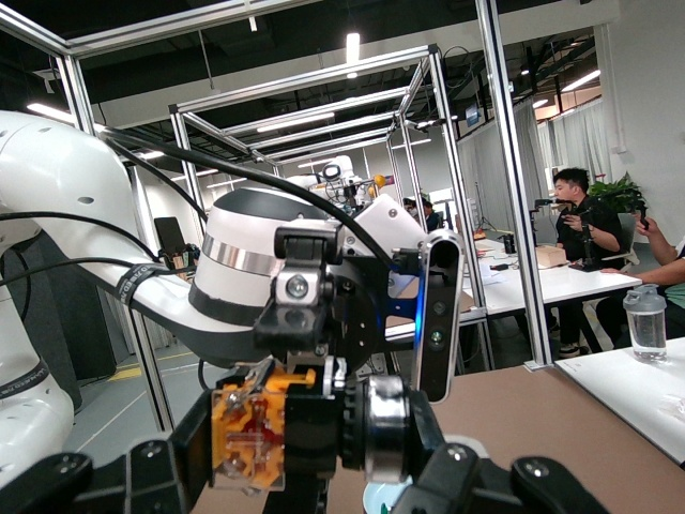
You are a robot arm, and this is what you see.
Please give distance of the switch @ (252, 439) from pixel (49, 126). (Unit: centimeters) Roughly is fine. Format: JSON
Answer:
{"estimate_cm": 44}
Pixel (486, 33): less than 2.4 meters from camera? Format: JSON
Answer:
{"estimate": true}
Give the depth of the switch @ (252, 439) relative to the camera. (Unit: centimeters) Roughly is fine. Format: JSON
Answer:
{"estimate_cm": 13}
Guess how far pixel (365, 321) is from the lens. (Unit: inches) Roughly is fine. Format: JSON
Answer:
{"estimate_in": 9}
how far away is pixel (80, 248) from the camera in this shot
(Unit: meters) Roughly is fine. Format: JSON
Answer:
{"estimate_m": 0.39}
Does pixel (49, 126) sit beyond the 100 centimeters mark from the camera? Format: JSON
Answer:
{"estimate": false}
